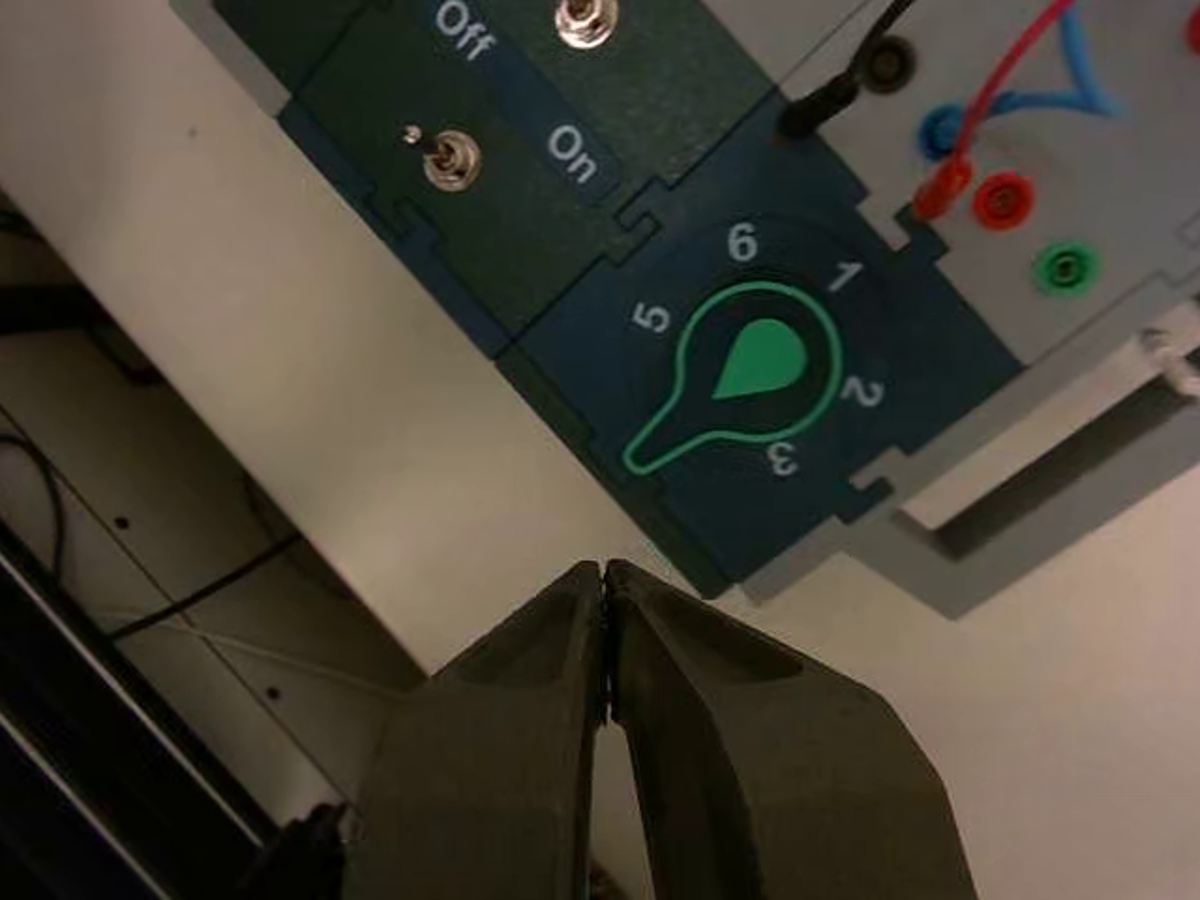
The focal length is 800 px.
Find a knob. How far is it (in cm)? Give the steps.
Position in the image: (739, 370)
Opposite edges: (707, 300), (743, 441)
Size in the image = sqrt((743 - 707)^2 + (441 - 300)^2) = 146 px
Actual size ≈ 3.8 cm
Depth = focal length * actual size / size in the image = 800 * 3.8 / 146 = 20.8 cm
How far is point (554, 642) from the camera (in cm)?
10.2
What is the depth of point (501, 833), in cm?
6.9
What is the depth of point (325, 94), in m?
0.236
